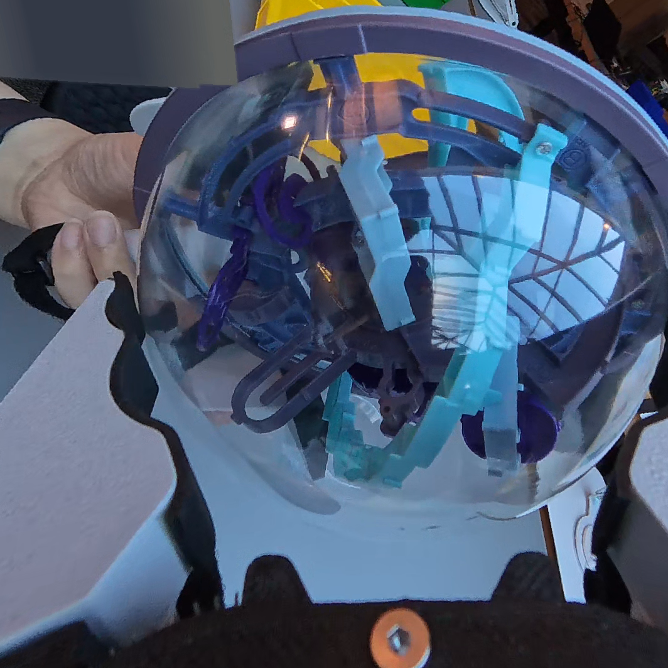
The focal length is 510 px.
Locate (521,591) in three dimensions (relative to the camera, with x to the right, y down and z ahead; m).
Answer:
(0.022, 0.029, 0.058)

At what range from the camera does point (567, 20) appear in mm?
2449

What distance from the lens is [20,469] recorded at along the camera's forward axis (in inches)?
3.22

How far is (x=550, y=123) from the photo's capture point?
9.9 cm

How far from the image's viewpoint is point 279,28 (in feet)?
0.342

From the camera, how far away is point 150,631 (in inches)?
2.89

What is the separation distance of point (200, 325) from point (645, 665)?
0.365ft

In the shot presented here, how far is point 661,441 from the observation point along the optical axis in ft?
0.232

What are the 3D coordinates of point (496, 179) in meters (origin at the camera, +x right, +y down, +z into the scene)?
(0.036, -0.034, 0.101)

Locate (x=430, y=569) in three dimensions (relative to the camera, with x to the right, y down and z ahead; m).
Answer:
(0.094, 0.211, 0.474)

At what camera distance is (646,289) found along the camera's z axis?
110 millimetres

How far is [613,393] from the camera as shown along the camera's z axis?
0.396ft

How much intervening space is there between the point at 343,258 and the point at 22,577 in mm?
76

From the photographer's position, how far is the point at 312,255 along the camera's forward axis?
0.387ft
